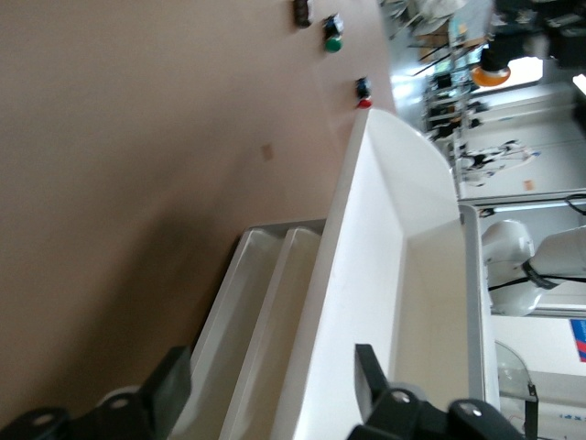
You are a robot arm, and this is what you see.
> what depth is the spot at column 365, row 121 at
Use cm. Number only.
29.0
> what depth is the spot at column 223, row 269 at
Use cm. Number only.
44.6
> what depth is the spot at column 296, row 248 at
Use cm. Number only.
42.5
> what depth is the spot at column 395, row 361 at
Use cm. Number only.
33.1
> what depth is the spot at column 294, row 76 at
Use cm. Number only.
66.0
